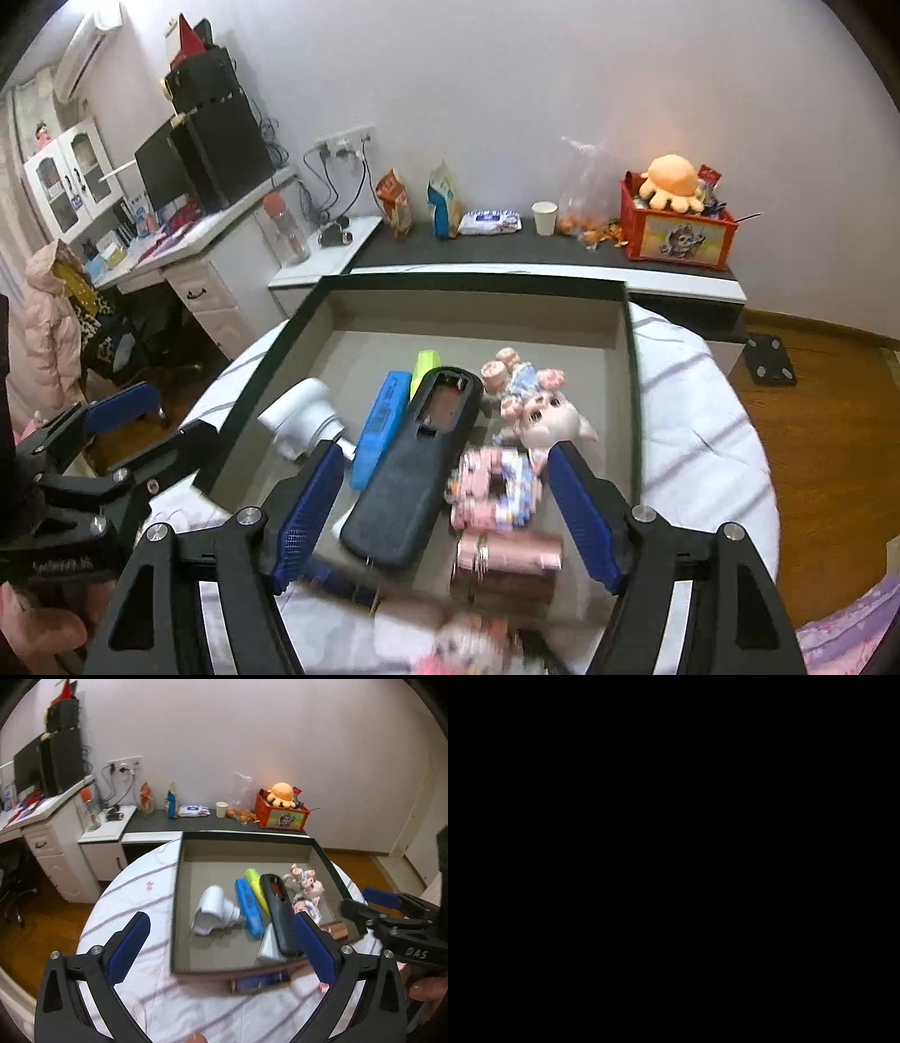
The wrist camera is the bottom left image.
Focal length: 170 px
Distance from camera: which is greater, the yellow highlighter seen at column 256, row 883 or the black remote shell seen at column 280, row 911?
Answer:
The yellow highlighter is the more distant one.
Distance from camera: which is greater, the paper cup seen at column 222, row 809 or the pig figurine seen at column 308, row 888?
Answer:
The paper cup is the more distant one.
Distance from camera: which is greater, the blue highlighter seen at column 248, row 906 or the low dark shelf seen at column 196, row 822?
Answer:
The low dark shelf is the more distant one.
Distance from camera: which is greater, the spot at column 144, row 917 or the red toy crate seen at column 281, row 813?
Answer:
The red toy crate seen at column 281, row 813 is the more distant one.
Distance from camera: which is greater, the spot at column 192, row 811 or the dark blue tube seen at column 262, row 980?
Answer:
The spot at column 192, row 811 is the more distant one.
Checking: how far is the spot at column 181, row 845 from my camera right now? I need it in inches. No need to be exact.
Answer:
Somewhere near 11 in.
